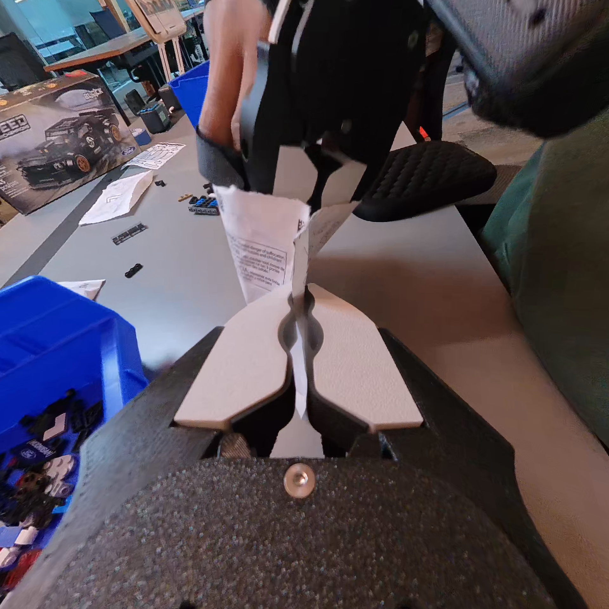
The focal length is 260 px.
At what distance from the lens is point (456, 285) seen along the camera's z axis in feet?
0.76

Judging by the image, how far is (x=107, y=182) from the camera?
528mm

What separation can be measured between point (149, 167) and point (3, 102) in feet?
0.69

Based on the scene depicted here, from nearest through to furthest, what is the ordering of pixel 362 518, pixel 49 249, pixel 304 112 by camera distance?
pixel 362 518 < pixel 304 112 < pixel 49 249

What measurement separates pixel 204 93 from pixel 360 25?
658 mm

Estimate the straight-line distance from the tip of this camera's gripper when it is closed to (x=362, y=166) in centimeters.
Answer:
8.0

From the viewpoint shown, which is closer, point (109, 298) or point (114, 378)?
point (114, 378)

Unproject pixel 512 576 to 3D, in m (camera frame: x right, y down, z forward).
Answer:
(0.031, 0.041, 0.039)

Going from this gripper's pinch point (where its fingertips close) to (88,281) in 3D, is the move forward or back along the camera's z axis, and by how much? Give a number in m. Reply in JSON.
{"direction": "forward", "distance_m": 0.183}

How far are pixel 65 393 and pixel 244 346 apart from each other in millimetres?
249

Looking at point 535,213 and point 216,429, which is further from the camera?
point 535,213

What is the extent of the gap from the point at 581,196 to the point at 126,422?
0.25 metres

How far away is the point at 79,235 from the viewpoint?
410 mm

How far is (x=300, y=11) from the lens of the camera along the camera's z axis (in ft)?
0.31

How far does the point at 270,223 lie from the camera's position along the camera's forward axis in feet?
0.39

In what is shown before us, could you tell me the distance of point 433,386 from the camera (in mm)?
73

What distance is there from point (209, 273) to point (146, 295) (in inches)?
3.00

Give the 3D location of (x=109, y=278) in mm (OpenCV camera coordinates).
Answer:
(-251, -34, 329)

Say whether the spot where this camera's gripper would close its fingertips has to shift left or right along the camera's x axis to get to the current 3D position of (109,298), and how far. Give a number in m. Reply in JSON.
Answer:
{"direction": "left", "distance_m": 0.230}

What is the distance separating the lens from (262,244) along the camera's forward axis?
12.7 centimetres

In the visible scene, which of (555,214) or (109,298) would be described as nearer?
(555,214)

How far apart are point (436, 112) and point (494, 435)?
1.15 metres

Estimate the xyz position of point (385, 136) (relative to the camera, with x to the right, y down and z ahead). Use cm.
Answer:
(4.5, -9.3, 14.2)

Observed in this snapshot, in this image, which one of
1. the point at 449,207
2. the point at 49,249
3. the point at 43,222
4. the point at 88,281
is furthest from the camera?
the point at 43,222

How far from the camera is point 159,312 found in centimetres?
27.6

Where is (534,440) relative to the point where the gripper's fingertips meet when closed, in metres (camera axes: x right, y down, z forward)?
(0.141, 0.093, 0.012)

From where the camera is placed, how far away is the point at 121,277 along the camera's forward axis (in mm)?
326
